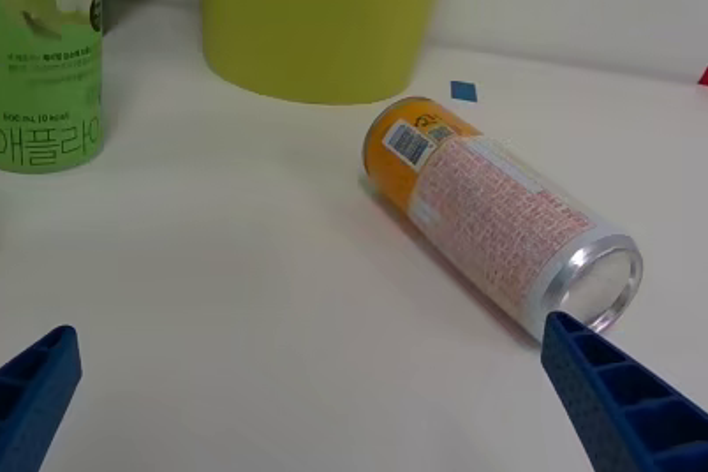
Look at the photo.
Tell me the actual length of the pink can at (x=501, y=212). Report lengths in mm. Around 140 millimetres.
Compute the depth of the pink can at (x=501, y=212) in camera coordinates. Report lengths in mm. Around 274 millimetres.
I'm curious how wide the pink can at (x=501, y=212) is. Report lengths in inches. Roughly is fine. Around 2 inches.
